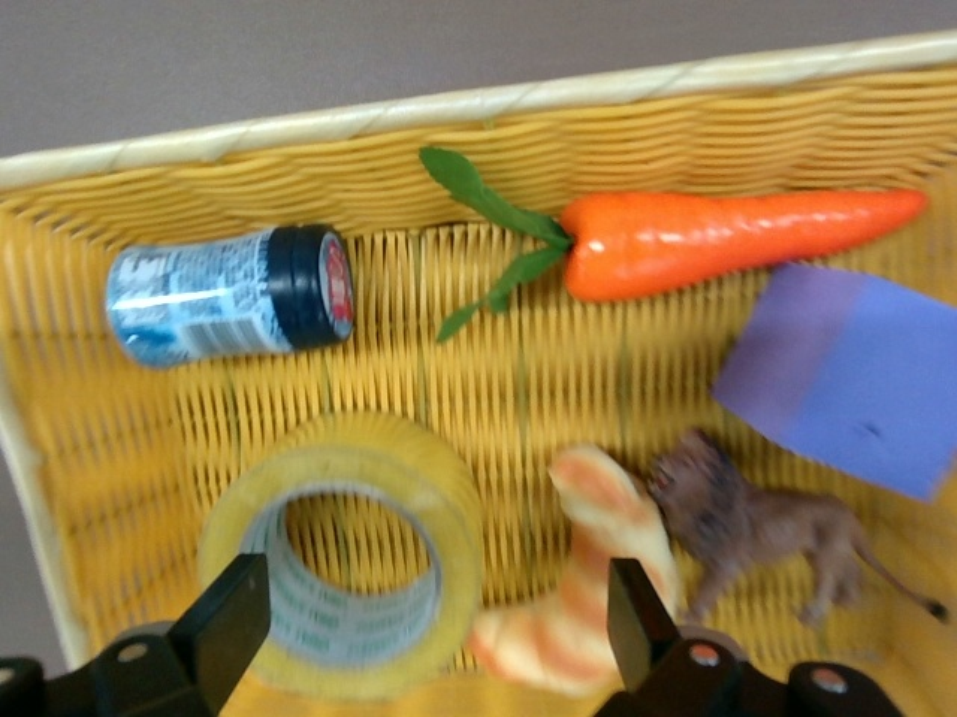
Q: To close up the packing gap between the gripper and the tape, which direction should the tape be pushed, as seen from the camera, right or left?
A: Right
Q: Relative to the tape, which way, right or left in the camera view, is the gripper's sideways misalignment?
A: Right
